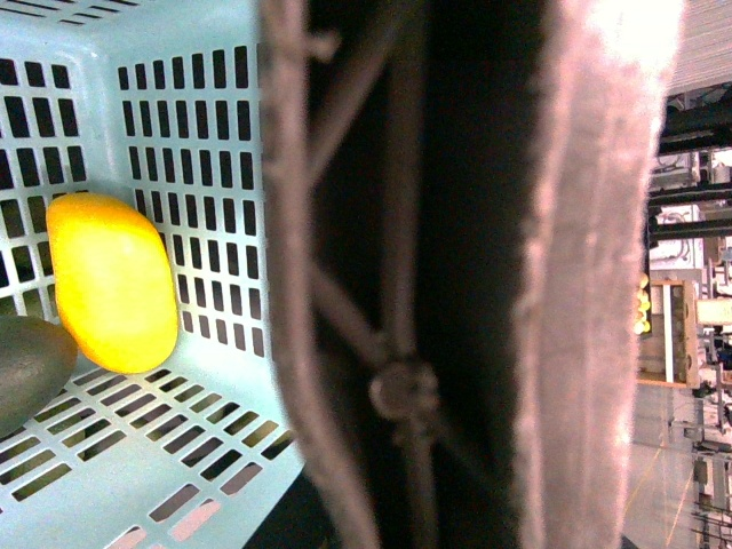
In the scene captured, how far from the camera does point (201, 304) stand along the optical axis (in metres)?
0.299

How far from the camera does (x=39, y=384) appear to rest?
9.61 inches

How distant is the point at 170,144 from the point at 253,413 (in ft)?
0.561

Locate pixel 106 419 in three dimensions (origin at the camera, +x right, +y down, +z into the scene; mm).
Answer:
(-153, 82, 268)

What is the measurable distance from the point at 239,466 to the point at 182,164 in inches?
6.97

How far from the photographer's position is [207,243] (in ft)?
0.926

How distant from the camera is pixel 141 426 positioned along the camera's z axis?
26.6cm

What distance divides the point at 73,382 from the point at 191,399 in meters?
0.083

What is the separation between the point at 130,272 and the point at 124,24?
0.139m

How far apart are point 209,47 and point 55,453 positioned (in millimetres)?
235

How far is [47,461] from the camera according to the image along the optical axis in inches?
9.45

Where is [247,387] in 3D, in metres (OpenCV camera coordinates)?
(-0.076, 0.068, 0.292)

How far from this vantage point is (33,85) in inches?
10.02

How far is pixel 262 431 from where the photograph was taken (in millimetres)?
265

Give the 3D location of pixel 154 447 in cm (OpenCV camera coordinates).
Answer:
(-11.7, 9.2, 25.1)

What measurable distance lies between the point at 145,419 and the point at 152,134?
173mm

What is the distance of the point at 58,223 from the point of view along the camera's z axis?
25.7 cm

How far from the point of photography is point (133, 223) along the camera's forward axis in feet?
0.899
